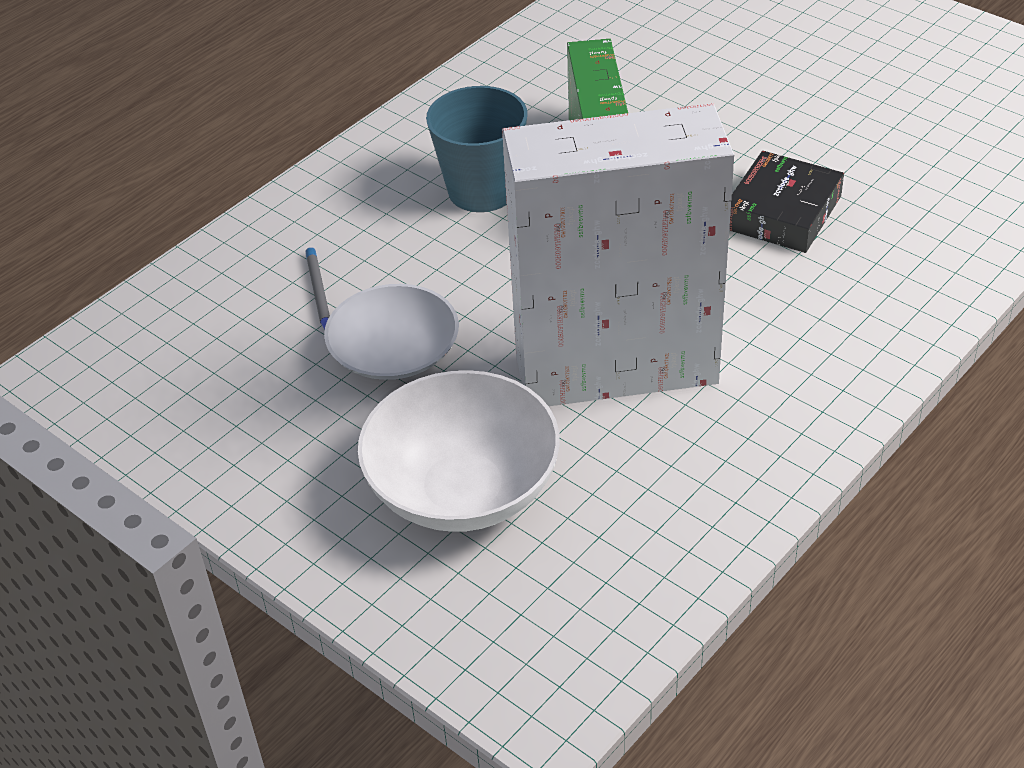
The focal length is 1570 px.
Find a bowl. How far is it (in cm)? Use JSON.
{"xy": [391, 331], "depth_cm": 128.5}
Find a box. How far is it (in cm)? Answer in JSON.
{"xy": [619, 251], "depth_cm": 111.9}
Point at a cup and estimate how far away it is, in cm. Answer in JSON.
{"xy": [474, 162], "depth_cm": 134.3}
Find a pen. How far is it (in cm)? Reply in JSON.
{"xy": [317, 286], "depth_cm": 132.1}
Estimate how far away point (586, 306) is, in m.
1.152
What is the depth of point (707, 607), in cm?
108.0
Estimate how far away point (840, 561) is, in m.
2.267
